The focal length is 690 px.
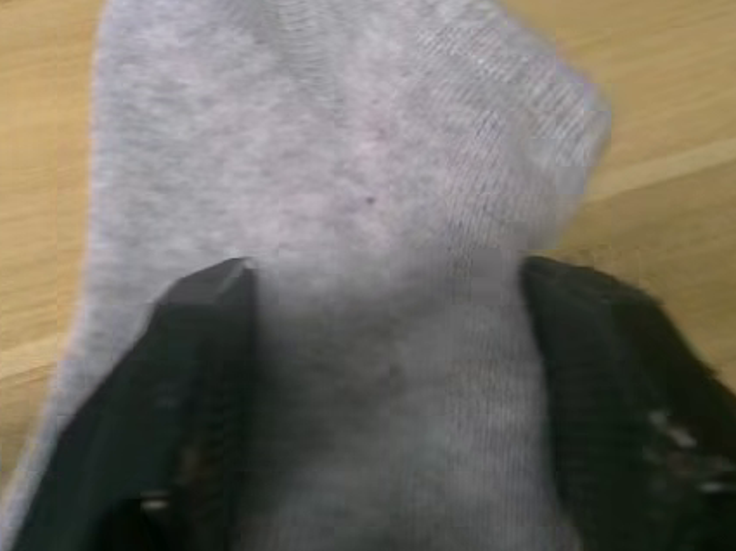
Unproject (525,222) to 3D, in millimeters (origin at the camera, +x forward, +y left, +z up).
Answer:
(104, -24, 8)

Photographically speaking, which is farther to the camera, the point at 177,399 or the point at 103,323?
the point at 103,323

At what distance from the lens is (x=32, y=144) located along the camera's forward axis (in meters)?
0.109

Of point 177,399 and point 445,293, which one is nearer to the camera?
point 177,399

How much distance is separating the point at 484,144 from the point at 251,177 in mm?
36

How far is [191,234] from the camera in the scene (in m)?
0.099

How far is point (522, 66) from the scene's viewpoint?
0.113 m

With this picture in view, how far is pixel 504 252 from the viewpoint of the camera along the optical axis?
0.331ft

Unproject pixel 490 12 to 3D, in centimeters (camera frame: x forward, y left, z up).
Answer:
(11.4, -2.1, 4.5)

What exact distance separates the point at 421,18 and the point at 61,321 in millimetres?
76

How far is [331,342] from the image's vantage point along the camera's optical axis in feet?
0.314

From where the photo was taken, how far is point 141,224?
3.87 inches

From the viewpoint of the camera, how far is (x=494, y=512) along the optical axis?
0.088 metres

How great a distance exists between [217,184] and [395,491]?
5.0 cm

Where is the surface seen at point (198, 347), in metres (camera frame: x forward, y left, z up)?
(0.071, 0.018, -0.007)

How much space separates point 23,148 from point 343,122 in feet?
0.176

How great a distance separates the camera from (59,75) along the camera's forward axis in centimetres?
11.3

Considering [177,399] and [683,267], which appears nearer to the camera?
[177,399]

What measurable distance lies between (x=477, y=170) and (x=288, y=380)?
0.042 m

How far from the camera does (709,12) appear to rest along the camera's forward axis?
128 mm

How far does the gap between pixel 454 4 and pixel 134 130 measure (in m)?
0.058
